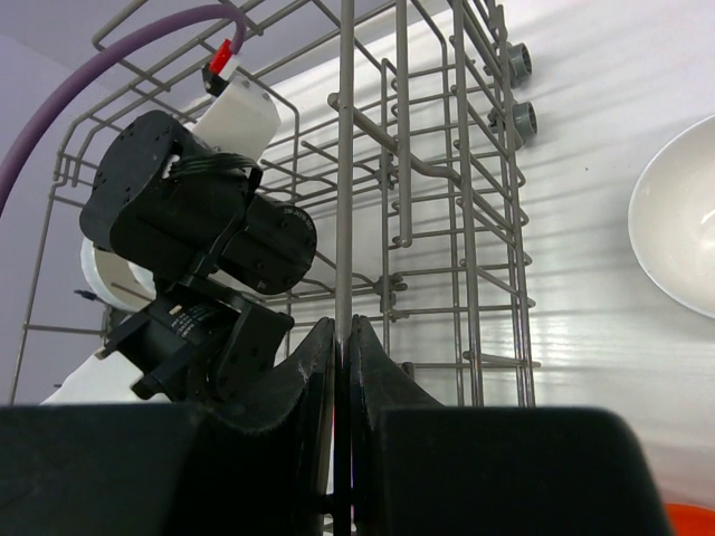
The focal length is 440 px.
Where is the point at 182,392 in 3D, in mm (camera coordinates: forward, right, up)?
(215, -87, -59)

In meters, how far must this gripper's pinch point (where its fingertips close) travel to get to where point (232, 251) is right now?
0.098

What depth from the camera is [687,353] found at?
0.261 m

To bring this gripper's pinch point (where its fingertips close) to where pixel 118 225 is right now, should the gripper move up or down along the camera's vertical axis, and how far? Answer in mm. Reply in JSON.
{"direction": "up", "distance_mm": 39}

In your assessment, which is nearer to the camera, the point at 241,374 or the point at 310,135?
the point at 241,374

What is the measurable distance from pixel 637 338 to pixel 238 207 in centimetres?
25.5

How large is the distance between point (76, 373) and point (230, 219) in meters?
0.112

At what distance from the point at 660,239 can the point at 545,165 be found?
0.097 meters

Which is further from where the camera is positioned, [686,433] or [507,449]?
[686,433]

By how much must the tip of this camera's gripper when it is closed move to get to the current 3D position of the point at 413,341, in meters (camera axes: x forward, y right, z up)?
(0.195, 0.047, -0.035)

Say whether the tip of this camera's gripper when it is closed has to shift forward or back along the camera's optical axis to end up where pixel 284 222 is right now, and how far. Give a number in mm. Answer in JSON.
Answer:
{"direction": "forward", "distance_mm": 88}

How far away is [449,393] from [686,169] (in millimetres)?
208

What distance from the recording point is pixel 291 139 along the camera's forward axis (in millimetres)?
472

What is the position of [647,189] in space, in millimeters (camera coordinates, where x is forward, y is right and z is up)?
(262, 172, 49)

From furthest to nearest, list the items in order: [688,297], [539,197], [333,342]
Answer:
1. [539,197]
2. [688,297]
3. [333,342]

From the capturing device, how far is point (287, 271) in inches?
9.76

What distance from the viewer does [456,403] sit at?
1.055ft

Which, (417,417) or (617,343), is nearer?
(417,417)

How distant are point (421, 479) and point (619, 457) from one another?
15mm

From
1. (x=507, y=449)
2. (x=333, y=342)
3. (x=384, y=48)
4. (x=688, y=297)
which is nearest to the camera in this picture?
(x=507, y=449)

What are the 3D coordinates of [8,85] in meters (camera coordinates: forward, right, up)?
(0.542, -0.436, 0.231)

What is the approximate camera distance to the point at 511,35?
0.369 meters

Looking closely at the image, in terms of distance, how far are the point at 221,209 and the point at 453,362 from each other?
0.660ft

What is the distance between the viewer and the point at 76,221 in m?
0.594

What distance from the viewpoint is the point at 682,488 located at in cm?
25.0

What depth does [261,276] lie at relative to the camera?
0.779ft

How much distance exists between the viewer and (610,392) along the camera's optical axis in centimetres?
27.9
